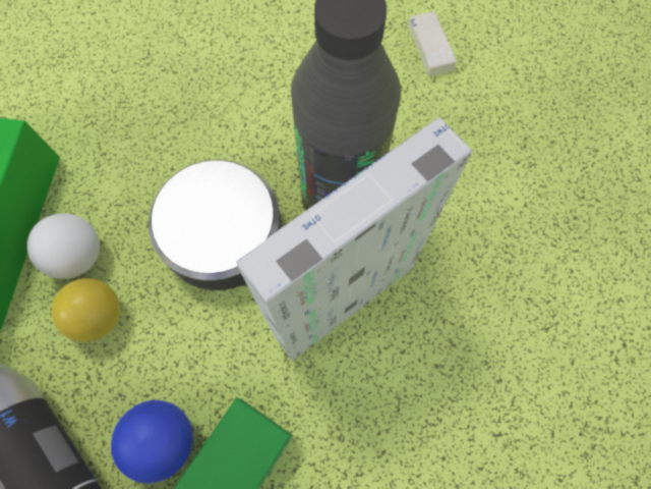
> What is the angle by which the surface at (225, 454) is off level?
0°
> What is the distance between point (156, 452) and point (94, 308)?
95 millimeters
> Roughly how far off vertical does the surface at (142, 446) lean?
81°
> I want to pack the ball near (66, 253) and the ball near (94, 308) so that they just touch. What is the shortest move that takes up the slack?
6 millimeters
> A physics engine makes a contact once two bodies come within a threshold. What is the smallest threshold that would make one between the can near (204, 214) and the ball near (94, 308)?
36 millimeters
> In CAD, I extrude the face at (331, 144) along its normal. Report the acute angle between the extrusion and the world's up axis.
90°
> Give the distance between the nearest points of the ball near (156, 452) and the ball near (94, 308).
51 millimeters
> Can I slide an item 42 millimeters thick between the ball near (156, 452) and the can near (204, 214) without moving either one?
Yes
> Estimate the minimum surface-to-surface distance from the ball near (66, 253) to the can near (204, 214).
36 millimeters
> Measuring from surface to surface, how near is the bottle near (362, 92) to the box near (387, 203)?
26 millimeters
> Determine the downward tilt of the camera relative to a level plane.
70°
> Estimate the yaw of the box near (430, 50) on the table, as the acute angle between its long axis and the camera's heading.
16°
